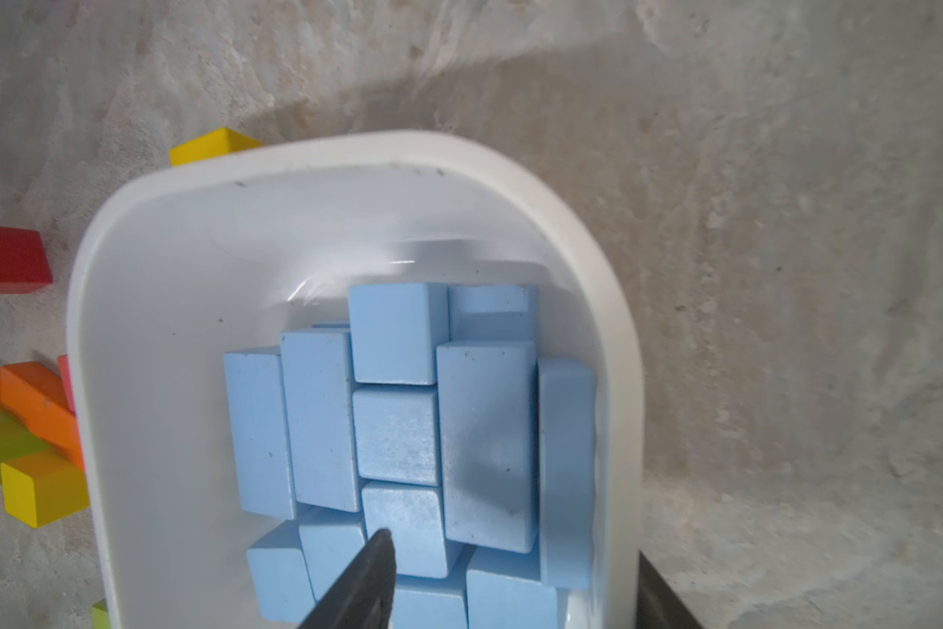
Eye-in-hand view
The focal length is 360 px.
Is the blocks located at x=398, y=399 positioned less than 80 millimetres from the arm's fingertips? yes
